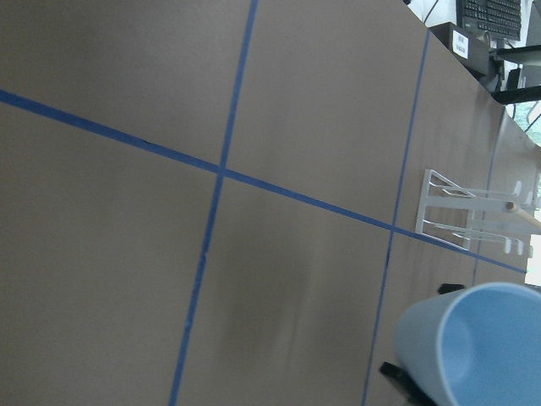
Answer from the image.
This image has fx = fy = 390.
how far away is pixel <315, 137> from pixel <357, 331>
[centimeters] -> 34.5 cm
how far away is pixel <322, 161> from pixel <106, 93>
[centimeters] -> 32.3 cm
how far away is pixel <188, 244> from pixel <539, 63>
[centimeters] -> 102.1 cm
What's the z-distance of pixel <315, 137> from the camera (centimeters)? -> 58.5 cm
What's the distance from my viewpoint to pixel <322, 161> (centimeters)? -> 59.9 cm
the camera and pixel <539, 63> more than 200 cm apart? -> no
